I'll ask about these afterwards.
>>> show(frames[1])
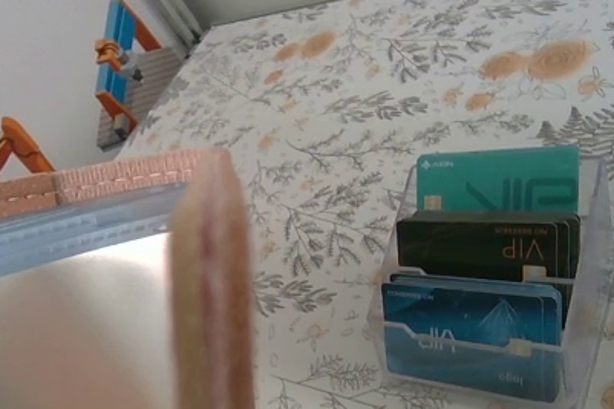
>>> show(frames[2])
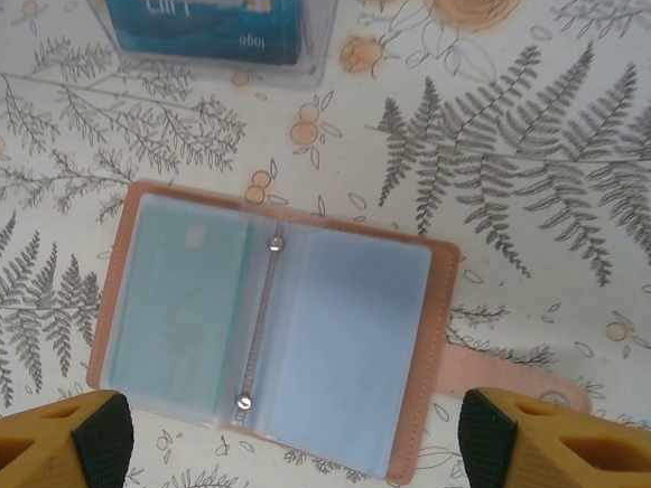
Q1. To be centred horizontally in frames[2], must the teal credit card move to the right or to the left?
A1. right

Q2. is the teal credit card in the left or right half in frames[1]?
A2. right

